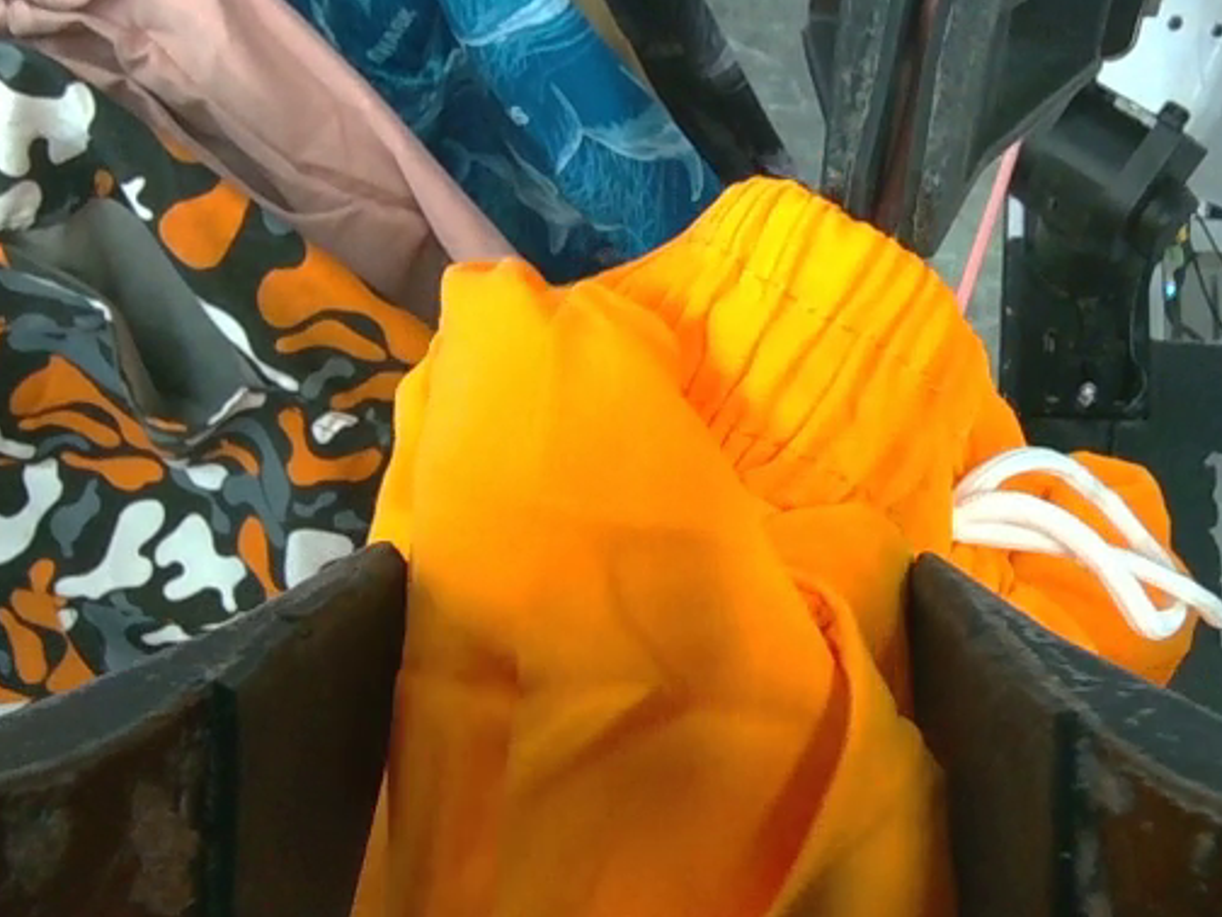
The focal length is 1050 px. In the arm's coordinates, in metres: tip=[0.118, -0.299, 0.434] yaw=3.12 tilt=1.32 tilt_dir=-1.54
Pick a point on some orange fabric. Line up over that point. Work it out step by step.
Orange fabric: pixel (697, 425)
Going straight down, the gripper lands at: (655, 566)
Offset right in the picture: about 0.010 m
Offset up in the picture: about 0.011 m
Picture right, in the arm's axes = (cos(yaw), sin(yaw)) = (cos(3.12), sin(3.12)) = (-1.000, 0.022)
Picture up, in the arm's axes = (-sin(yaw), cos(yaw)) = (-0.022, -1.000)
Move = offset right * picture right + offset up * picture up = 0.010 * (-1.000, 0.022) + 0.011 * (-0.022, -1.000) = (-0.010, -0.011) m
Goal = tip + move = (0.118, -0.299) + (-0.010, -0.011) = (0.108, -0.310) m
Length of the move = sqrt((-0.010)^2 + (-0.011)^2) = 0.015 m
Lined up already (within 0.02 m)? 0.015 < 0.02, so yes
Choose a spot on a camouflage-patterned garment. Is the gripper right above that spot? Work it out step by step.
Camouflage-patterned garment: pixel (32, 435)
Going straight down, the gripper lands at: (655, 566)
Offset right in the picture: about -0.338 m
Offset up in the picture: about 0.146 m
Picture right, in the arm's axes = (cos(yaw), sin(yaw)) = (cos(3.12), sin(3.12)) = (-1.000, 0.022)
Picture up, in the arm's axes = (-sin(yaw), cos(yaw)) = (-0.022, -1.000)
Move = offset right * picture right + offset up * picture up = -0.338 * (-1.000, 0.022) + 0.146 * (-0.022, -1.000) = (0.335, -0.153) m
Goal = tip + move = (0.118, -0.299) + (0.335, -0.153) = (0.453, -0.452) m
Length of the move = sqrt(0.335^2 + (-0.153)^2) = 0.368 m
Lined up (within 0.02 m)? 0.368 >= 0.02, so no
